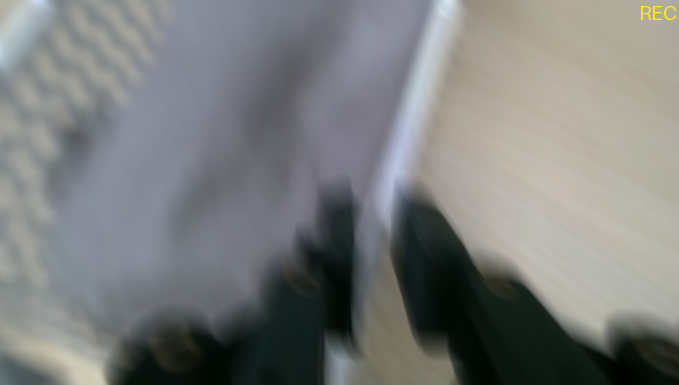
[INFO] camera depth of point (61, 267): 17.6 cm
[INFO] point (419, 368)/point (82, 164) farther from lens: point (82, 164)
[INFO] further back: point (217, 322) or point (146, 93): point (146, 93)
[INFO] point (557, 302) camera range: 16.8 cm
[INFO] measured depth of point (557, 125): 19.4 cm
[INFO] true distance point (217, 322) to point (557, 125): 20.9 cm
